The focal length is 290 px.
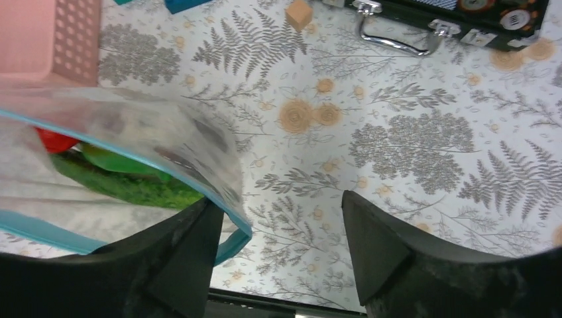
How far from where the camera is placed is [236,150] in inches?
14.88

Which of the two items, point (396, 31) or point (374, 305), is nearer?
point (374, 305)

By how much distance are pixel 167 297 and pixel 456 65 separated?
417 millimetres

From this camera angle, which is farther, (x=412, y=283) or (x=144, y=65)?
(x=144, y=65)

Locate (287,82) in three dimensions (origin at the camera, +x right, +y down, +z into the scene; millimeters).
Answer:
(5, -106, 382)

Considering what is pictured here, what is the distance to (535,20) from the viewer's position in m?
0.33

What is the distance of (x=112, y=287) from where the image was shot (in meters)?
0.06

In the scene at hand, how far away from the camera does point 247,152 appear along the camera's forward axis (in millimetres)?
380

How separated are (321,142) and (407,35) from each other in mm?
180

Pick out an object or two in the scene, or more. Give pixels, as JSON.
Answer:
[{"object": "pod", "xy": [126, 185]}]

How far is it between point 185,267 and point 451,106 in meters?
0.38

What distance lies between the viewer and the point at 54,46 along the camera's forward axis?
324 mm

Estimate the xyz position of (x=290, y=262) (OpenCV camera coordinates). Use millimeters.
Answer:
(9, 128, 365)

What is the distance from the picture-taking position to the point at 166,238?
8.4 centimetres

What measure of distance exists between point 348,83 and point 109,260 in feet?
1.18

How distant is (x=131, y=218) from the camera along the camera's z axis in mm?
385

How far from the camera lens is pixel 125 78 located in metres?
0.40

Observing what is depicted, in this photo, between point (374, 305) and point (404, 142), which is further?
point (404, 142)
